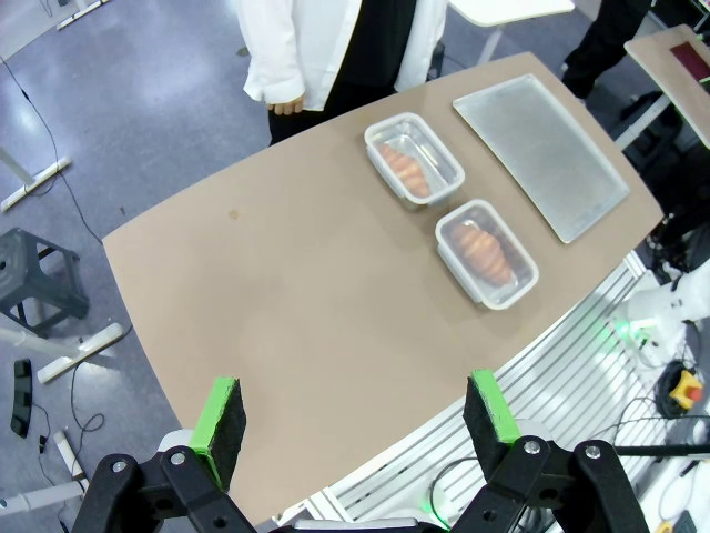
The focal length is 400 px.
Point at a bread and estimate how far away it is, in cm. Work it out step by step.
Position in the image: (482, 252)
Edges: (456, 226), (510, 280)
Apparent span = sqrt((510 - 456)^2 + (280 - 226)^2) = 76 px
True span ≈ 14.3 cm
Distance from the camera = focal length * true span / apparent span = 400 * 14.3 / 76 = 75.3 cm
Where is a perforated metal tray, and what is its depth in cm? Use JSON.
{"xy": [550, 156], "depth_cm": 84.3}
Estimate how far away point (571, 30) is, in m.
2.421
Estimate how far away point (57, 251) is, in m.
1.499
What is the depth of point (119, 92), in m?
1.814
